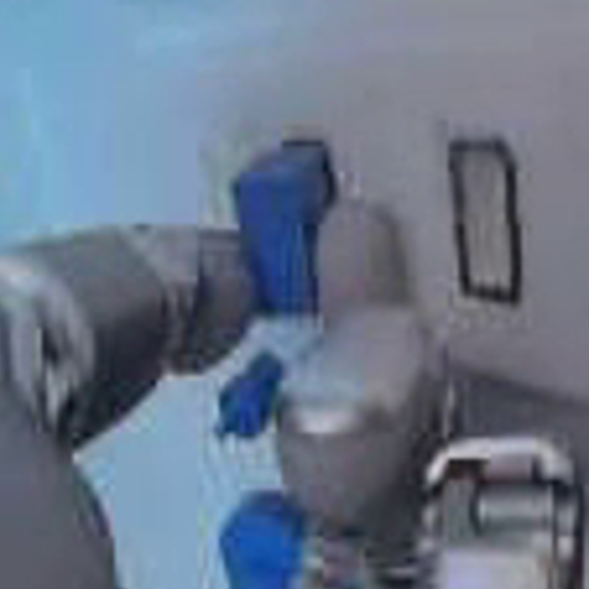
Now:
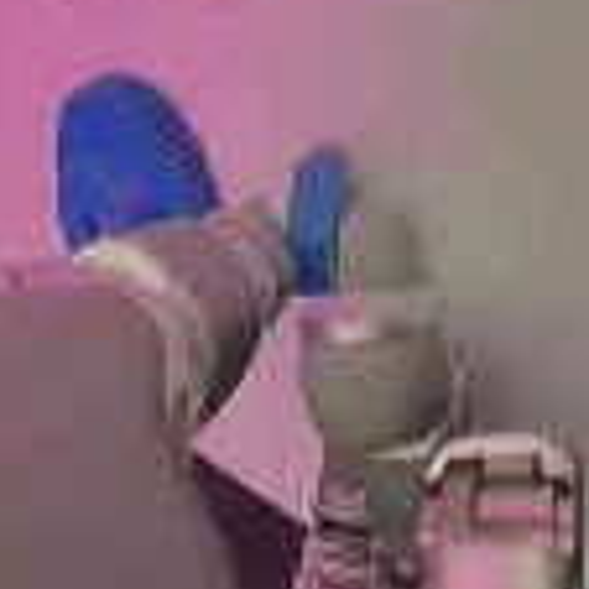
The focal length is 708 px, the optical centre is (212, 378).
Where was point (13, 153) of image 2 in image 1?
[162, 503]
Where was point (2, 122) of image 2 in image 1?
[150, 477]
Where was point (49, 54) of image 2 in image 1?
[208, 454]
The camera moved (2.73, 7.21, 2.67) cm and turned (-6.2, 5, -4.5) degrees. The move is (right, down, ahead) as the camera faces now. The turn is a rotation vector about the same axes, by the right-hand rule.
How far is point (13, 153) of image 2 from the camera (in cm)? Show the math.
Match in image 1: (162, 503)
Lens distortion: too large to triangulate
Depth ≈ 24.6 cm
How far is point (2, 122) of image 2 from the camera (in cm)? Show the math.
Match in image 1: (150, 477)
Lens distortion: too large to triangulate
Depth ≈ 24.2 cm
